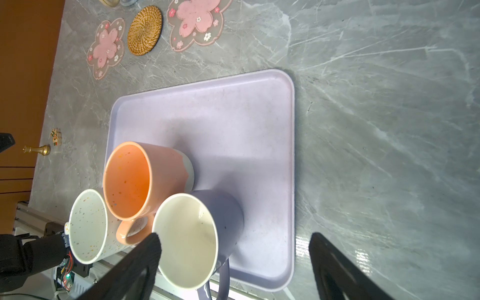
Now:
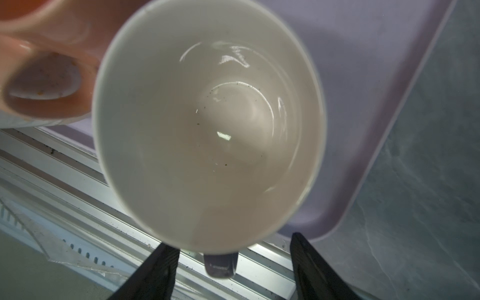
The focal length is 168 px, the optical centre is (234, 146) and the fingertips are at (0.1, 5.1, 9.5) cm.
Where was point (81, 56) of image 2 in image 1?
[148, 214]
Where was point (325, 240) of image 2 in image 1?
[279, 291]
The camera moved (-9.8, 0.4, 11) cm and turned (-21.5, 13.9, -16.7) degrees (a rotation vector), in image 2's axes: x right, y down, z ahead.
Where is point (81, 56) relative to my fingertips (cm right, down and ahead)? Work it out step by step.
Match in image 1: (148, 214)
Lens distortion: small, but non-square pixels can throw off triangulation
Depth ≈ 8.2 cm
Right of the camera ≈ -7.5 cm
Down from the camera ≈ -4.1 cm
Offset = (right, down, depth) − fingertips = (-7.5, -4.1, 8.2) − (0.1, 5.1, 9.5) = (-7.6, -9.2, -1.3) cm
Between the fingers? no
